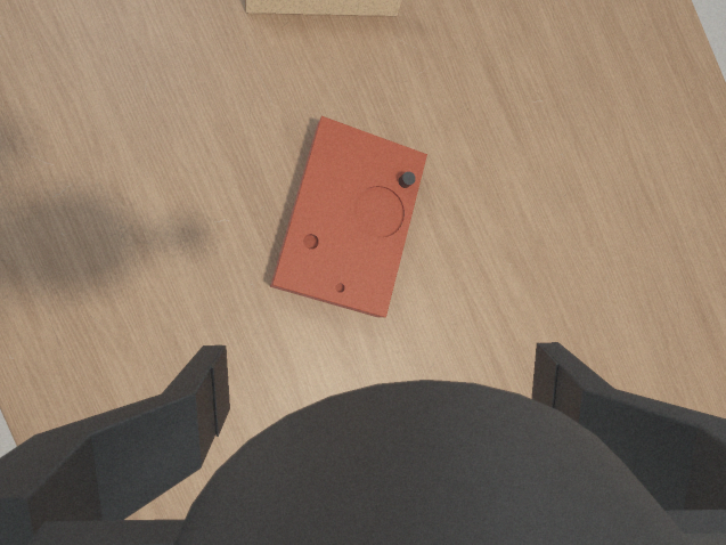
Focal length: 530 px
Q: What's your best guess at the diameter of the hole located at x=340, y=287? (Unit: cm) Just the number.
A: 0.9
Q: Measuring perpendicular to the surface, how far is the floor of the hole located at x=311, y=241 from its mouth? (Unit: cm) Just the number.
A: 0.8
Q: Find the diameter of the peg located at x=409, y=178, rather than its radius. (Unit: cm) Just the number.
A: 1.3
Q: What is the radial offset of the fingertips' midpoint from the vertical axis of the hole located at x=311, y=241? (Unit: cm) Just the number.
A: 9.4
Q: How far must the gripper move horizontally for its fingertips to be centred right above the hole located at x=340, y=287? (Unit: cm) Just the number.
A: 7.6
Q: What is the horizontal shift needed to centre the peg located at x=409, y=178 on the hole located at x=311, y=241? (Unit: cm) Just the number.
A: 11.0
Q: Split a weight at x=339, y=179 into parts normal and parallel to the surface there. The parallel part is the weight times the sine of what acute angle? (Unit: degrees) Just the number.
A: 0
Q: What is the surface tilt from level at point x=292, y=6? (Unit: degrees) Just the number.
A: 71
